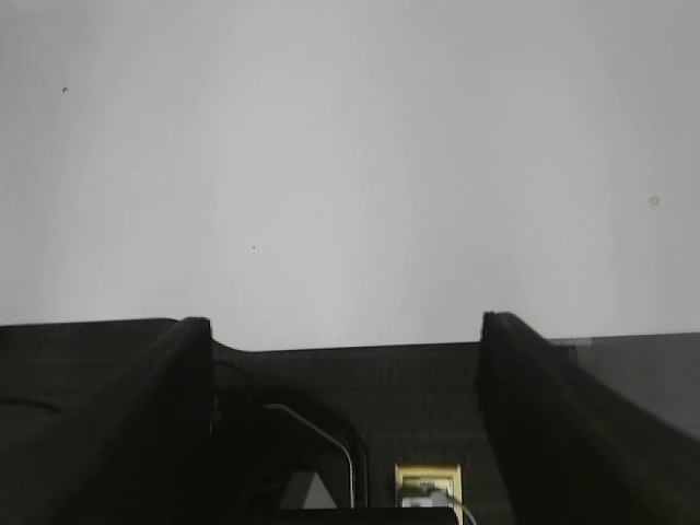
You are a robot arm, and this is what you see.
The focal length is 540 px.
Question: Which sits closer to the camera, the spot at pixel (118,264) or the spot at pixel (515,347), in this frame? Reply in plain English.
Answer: The spot at pixel (515,347) is nearer the lens.

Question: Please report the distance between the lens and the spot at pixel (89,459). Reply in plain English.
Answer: About 6.9 cm.

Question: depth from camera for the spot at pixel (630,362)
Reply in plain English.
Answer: 48.2 cm from the camera.

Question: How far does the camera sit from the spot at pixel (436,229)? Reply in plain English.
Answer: Depth: 37.5 cm.

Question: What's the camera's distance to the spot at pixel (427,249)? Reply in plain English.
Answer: The depth is 37.4 cm.

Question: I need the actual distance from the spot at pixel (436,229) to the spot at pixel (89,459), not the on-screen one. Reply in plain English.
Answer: ~32.2 cm

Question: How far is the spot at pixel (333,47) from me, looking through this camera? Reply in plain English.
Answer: About 39.6 cm from the camera.

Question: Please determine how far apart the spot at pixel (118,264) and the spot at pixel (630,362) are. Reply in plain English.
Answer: roughly 43.4 cm

